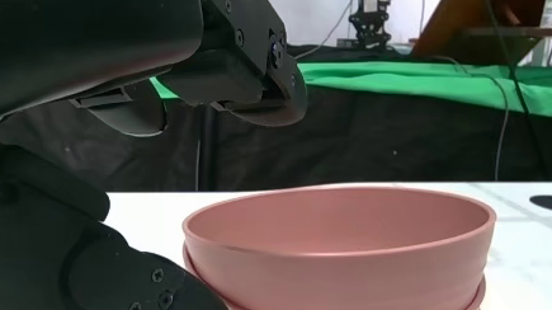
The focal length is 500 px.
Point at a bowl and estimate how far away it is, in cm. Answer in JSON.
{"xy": [376, 282], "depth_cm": 14.2}
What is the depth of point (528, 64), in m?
1.000
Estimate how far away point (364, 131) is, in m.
0.780
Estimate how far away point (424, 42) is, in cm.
113.3
